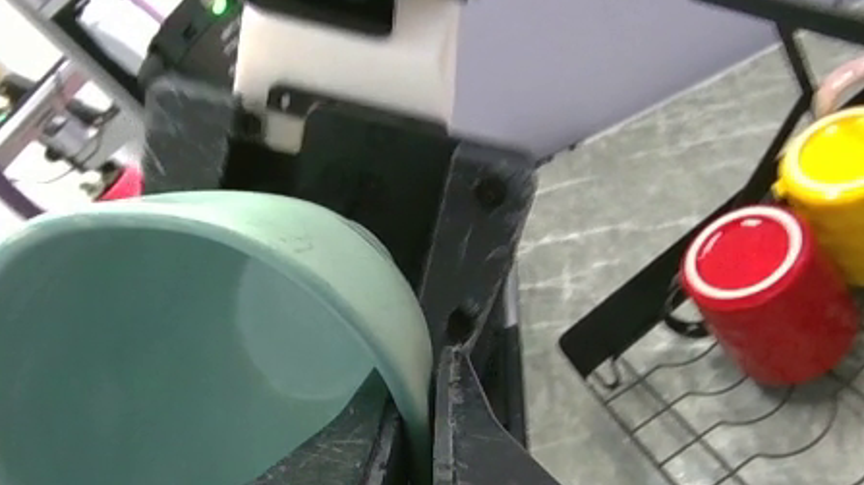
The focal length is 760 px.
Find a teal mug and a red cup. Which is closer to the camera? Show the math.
Teal mug: pixel (153, 344), depth ≈ 15.3 cm
Red cup: pixel (772, 296), depth ≈ 44.2 cm
Depths: 15.3 < 44.2
Answer: teal mug
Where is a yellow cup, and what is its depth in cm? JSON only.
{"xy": [857, 171], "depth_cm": 45.6}
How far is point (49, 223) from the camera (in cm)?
11.3
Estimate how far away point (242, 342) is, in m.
0.165
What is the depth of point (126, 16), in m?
0.428
